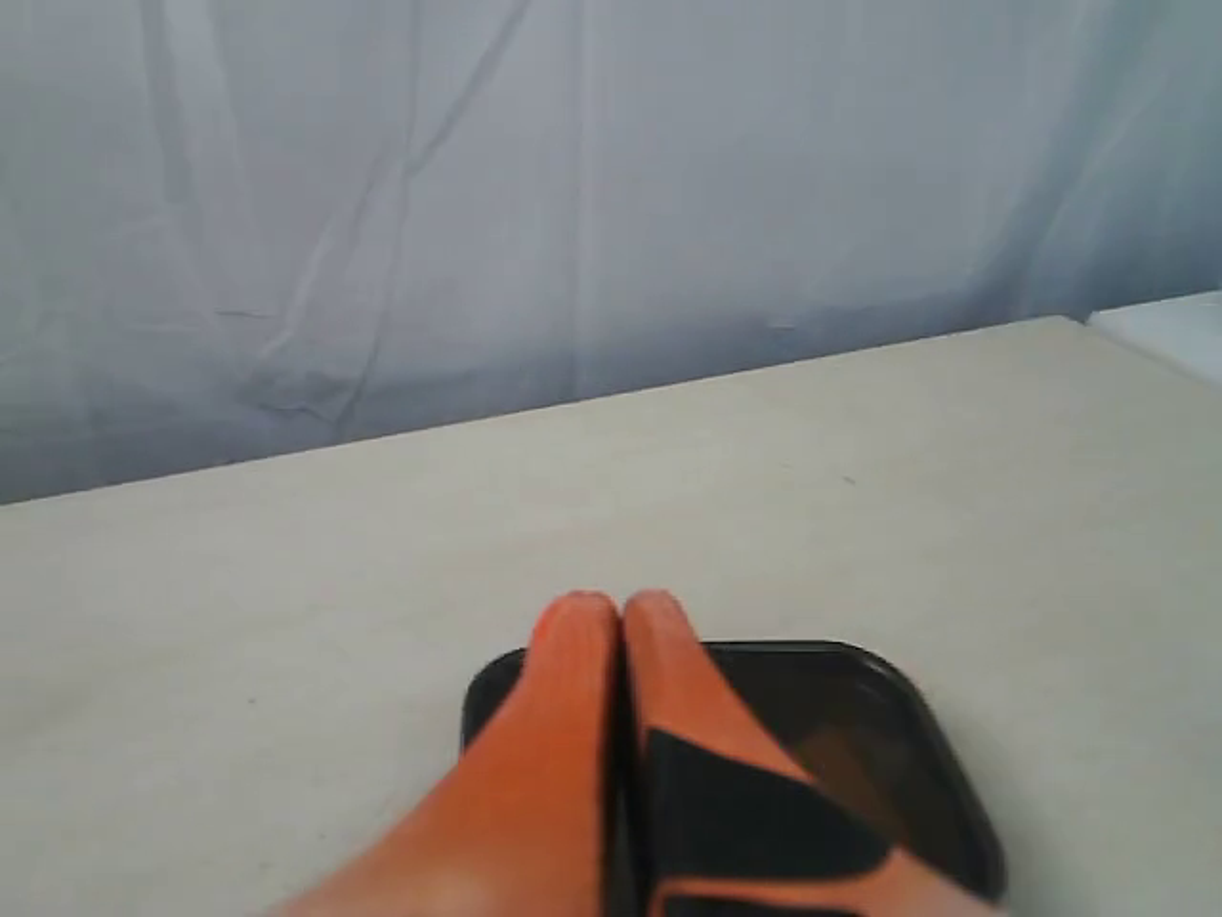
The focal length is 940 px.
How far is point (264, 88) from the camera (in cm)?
62.7
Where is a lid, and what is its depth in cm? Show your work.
Pixel: (896, 736)
Opposite edges: (781, 642), (1003, 884)
Apparent span = sqrt((1003 - 781)**2 + (884 - 642)**2) = 328 px
Real span ~ 15.1 cm
Distance from the camera = focal length * real span / apparent span = 940 * 15.1 / 328 = 43.3 cm
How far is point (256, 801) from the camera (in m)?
0.461
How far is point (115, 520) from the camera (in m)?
0.627
